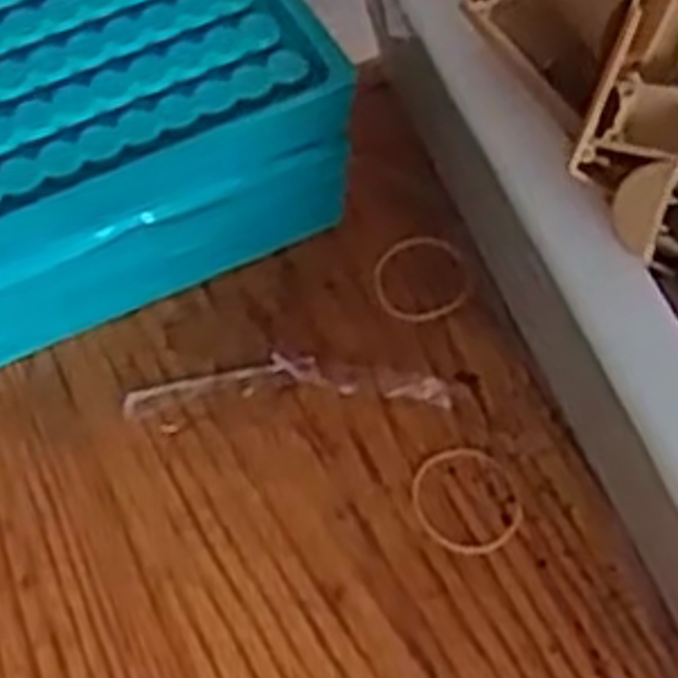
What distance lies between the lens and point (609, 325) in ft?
1.156

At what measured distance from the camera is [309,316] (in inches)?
17.56

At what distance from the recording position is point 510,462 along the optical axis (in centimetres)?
42.8

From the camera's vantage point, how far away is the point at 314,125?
40.7 cm

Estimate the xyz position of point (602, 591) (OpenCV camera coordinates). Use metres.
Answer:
(0.070, 0.067, 0.411)

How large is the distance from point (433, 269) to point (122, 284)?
0.096 metres

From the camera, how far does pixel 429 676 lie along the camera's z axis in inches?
15.63

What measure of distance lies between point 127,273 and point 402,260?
0.289 feet

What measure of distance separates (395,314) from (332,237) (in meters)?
0.032

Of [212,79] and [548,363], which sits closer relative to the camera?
[212,79]

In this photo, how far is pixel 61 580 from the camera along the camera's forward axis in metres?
0.405

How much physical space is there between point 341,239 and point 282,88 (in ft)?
0.245

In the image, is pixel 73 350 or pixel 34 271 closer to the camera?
pixel 34 271

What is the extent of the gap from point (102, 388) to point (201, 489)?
4.3 centimetres

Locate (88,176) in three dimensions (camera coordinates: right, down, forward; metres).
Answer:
(-0.064, -0.041, 0.379)

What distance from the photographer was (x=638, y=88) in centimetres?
31.2

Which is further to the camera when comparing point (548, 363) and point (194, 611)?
point (548, 363)

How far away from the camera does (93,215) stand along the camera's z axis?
15.16 inches

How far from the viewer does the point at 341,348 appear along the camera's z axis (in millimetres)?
441

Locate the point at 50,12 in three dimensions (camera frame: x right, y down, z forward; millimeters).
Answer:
(-80, -90, 405)
